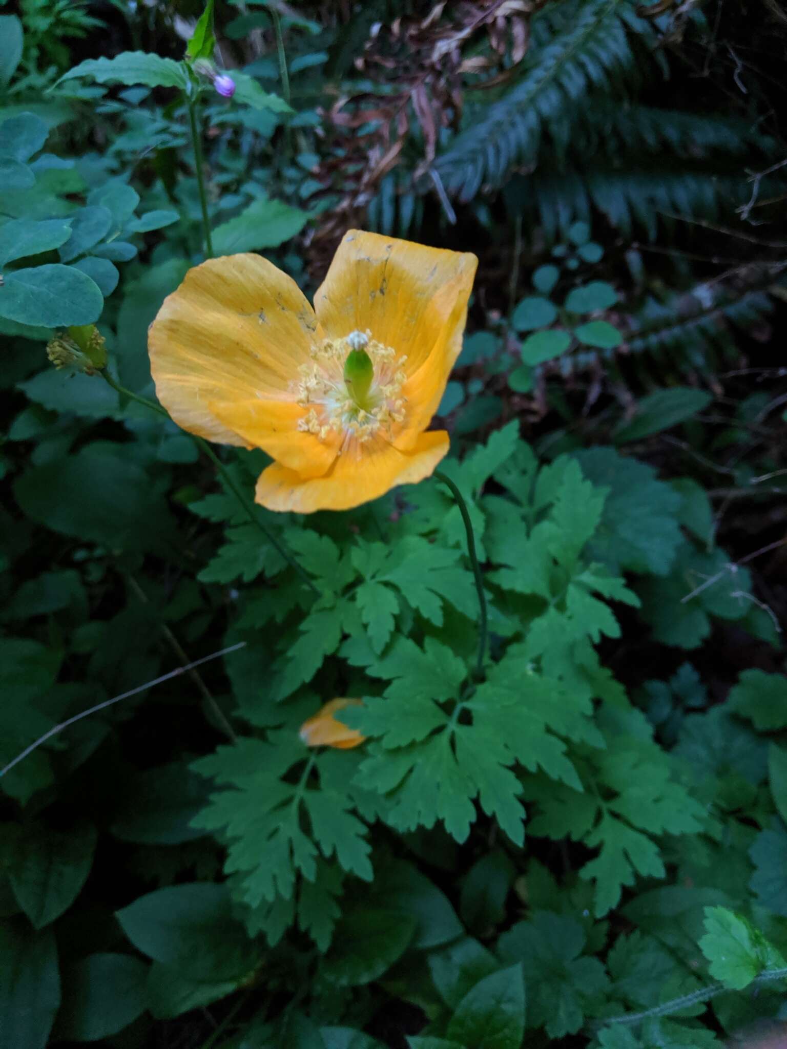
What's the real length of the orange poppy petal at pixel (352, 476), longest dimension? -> Approx. 32 millimetres.
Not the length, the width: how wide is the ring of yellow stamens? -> Approx. 21 millimetres.
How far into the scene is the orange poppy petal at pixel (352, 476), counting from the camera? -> Approx. 146 millimetres.
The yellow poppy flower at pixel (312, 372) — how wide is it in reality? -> Approx. 55 millimetres.
